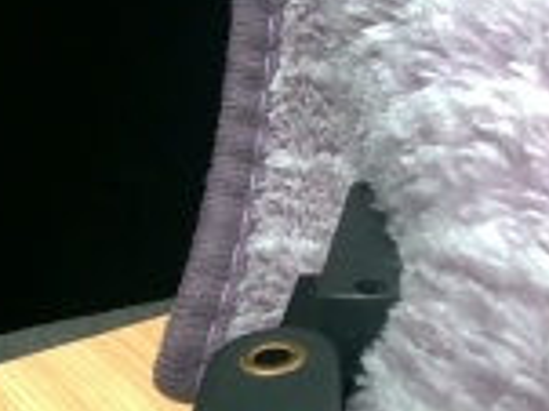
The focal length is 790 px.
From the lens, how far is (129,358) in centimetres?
49.7

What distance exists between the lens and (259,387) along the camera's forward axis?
7.0 centimetres

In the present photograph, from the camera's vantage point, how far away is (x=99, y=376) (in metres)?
0.481

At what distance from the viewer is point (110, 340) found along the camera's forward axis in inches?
20.14

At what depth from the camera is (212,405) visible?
0.069 meters
